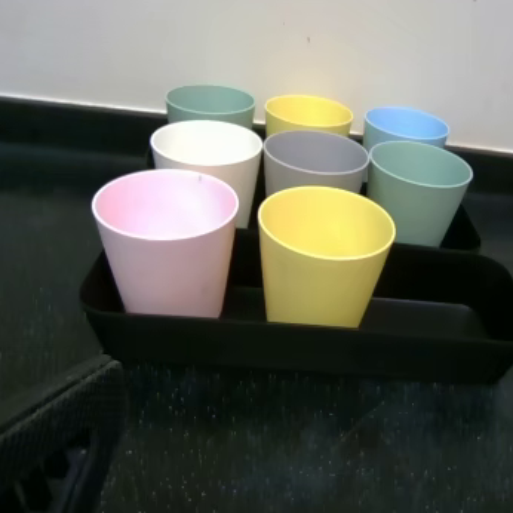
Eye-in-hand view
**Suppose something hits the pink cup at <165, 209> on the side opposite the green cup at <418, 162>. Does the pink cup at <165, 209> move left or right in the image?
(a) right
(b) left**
a

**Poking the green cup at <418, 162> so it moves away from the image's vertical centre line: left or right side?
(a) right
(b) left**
b

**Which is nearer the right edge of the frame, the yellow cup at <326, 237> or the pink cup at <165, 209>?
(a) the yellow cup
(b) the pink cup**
a

